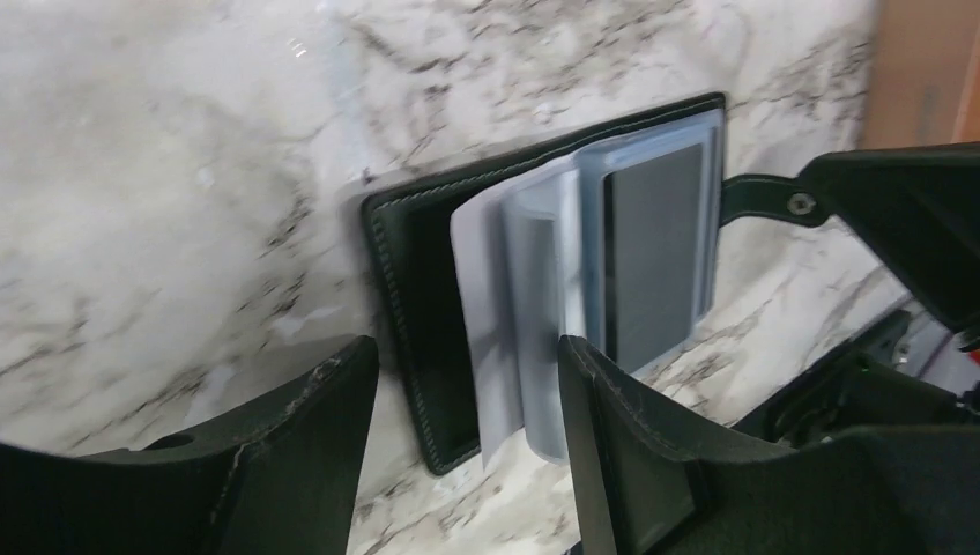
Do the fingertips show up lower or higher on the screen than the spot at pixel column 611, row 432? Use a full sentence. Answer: In the picture, the fingertips appear higher than the spot at pixel column 611, row 432.
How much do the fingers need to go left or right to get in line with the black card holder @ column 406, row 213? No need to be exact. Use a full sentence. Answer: The lateral move that lines the hand up with the black card holder @ column 406, row 213 is 2 cm left.
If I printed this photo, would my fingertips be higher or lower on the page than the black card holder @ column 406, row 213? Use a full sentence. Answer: In the photo, the fingertips appear lower than the black card holder @ column 406, row 213.
